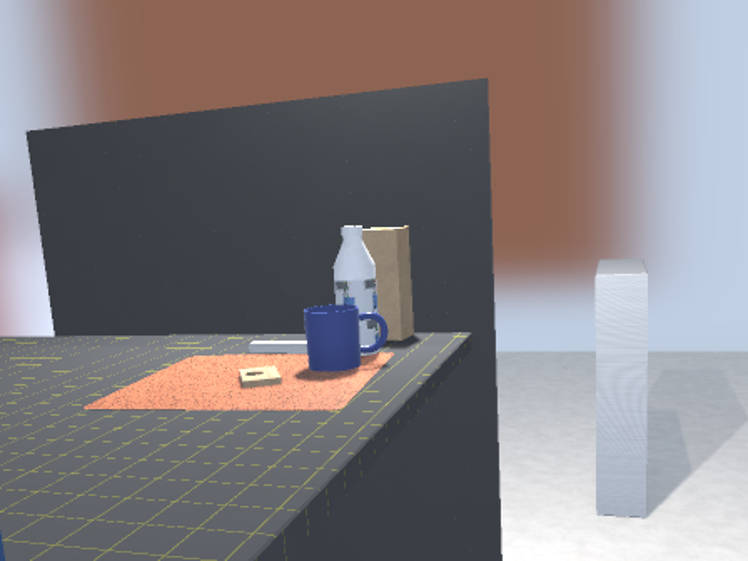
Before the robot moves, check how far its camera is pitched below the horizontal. 6 degrees
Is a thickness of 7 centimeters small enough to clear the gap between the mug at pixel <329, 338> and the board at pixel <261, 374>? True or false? false
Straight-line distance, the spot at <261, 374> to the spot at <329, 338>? 10 centimeters
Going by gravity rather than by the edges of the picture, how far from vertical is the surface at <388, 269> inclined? 0 degrees
